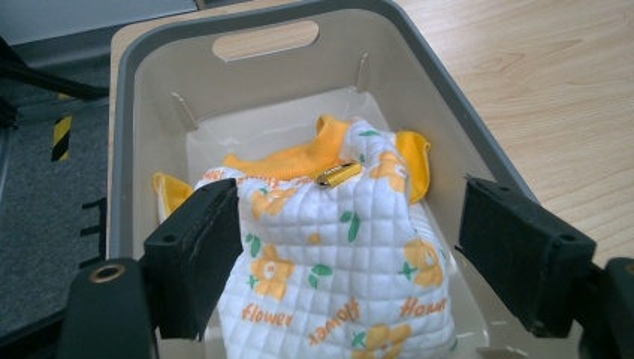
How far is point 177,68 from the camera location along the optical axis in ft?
0.80

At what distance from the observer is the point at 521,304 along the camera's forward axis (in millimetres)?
75

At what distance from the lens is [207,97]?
274mm

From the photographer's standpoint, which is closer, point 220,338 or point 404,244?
point 404,244

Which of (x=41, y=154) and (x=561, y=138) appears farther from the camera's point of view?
(x=41, y=154)

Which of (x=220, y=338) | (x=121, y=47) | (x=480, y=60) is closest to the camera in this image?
(x=220, y=338)

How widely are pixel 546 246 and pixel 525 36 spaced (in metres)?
0.37

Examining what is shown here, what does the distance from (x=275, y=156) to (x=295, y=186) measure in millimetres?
54

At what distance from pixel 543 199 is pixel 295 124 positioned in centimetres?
21.0

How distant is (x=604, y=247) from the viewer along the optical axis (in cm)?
23.1

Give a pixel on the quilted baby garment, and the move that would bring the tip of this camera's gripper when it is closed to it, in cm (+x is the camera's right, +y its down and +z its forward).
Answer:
(335,262), offset (-0.1, 3.3, 4.5)

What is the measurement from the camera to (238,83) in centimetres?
27.4

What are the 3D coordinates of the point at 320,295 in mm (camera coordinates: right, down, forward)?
(2, 57, 160)

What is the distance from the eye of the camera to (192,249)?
0.07 meters

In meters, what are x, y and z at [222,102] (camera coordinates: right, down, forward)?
(-0.083, -0.068, 0.284)

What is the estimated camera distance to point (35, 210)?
933mm

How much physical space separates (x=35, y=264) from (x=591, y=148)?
1166 millimetres

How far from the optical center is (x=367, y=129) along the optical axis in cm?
20.4
